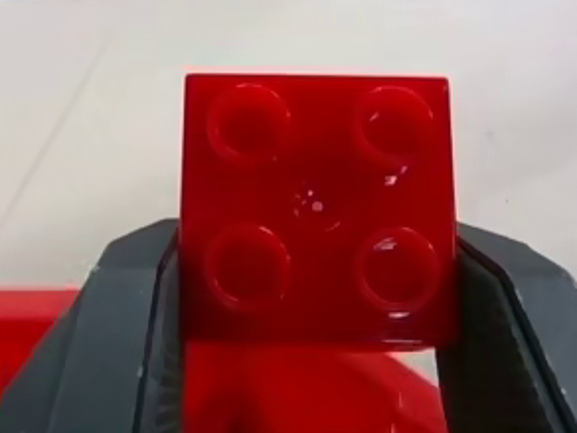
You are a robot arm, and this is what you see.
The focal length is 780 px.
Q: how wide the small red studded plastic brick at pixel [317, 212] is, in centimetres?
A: 3.2 centimetres
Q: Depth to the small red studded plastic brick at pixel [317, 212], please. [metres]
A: 0.092 metres
